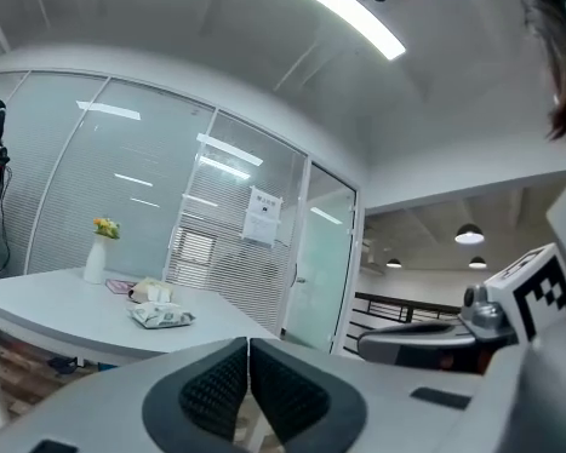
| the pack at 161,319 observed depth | 0.41 m |
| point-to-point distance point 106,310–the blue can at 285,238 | Not in view |
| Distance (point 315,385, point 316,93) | 3.22 m |
